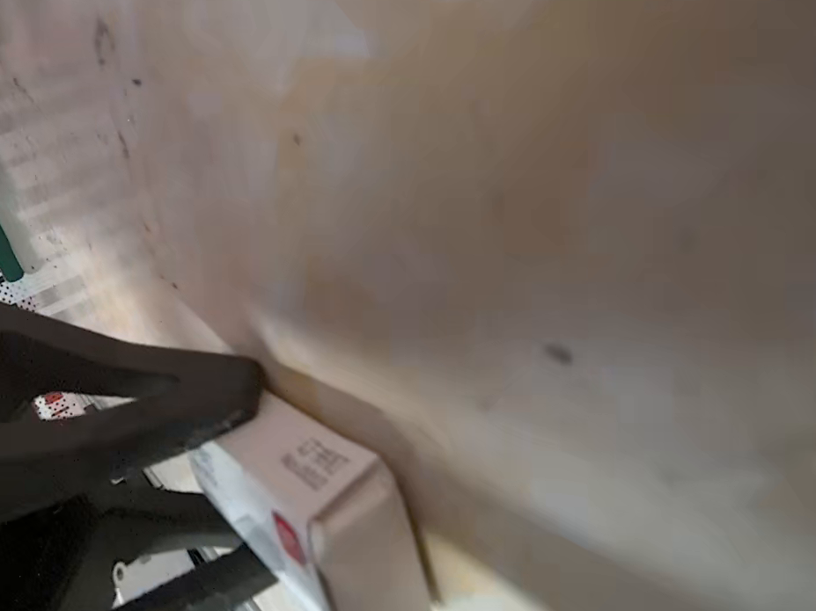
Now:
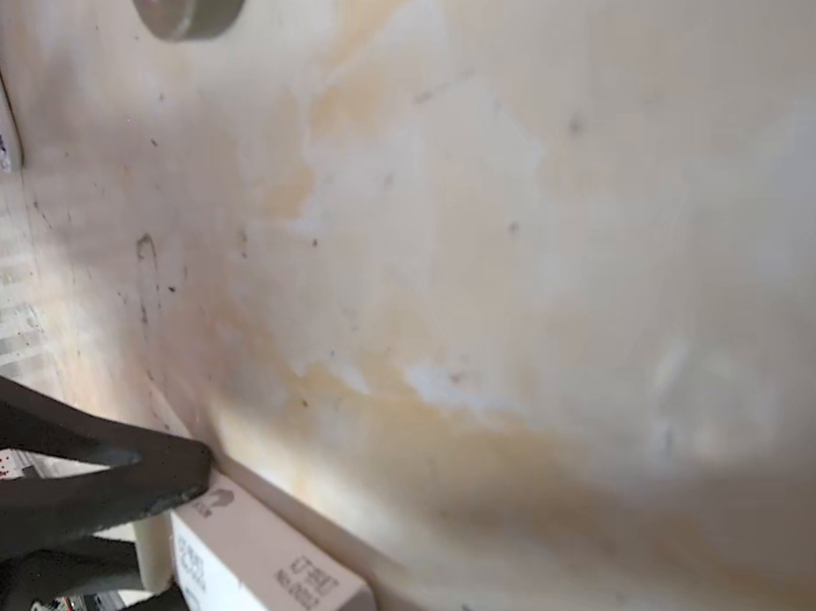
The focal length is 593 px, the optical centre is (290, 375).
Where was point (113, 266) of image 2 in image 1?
[88, 106]
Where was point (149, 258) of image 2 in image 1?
[113, 60]
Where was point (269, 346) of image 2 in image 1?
[250, 85]
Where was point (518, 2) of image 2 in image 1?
out of view
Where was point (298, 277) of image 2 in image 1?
out of view
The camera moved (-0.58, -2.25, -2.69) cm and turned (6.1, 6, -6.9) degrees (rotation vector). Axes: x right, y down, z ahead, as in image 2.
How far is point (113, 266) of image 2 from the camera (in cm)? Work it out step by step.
In image 1: (88, 106)
Lens distortion: small, but non-square pixels can throw off triangulation
Depth by eye ~ 16.9 cm
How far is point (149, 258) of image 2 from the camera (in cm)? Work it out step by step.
In image 1: (113, 60)
Lens distortion: small, but non-square pixels can throw off triangulation
Depth by eye ~ 14.3 cm
